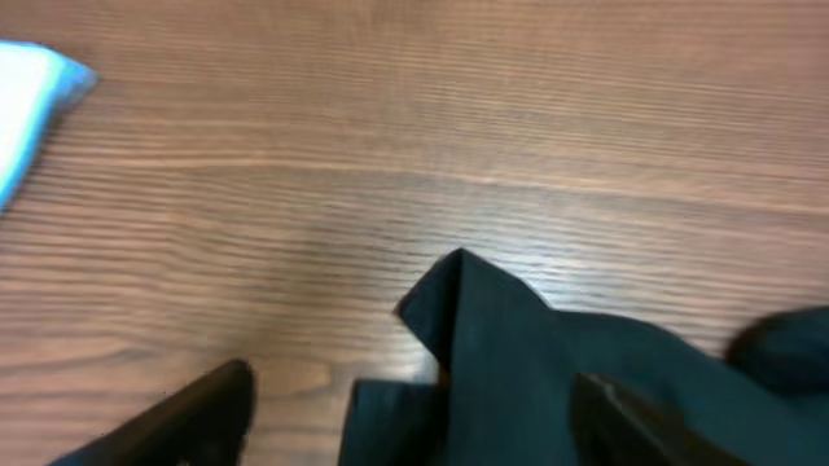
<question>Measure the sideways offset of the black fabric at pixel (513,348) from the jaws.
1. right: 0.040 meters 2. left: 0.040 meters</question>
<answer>1</answer>
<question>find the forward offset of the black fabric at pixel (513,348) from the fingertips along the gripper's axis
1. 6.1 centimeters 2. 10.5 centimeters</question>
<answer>1</answer>
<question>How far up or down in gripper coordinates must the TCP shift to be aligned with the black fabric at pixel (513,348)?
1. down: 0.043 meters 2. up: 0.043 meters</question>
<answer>1</answer>
